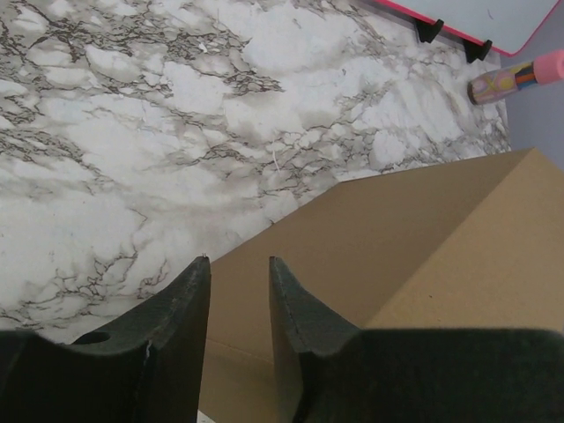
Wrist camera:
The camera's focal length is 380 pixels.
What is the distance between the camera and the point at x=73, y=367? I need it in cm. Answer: 4.1 cm
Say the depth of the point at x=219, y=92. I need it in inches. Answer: 13.2 in
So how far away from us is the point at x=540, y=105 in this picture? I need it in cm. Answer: 72.8 cm
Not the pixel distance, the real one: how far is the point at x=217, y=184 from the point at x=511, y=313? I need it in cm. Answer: 22.6 cm
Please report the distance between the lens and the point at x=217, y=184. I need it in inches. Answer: 12.7 in
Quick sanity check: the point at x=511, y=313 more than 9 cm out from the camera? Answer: yes
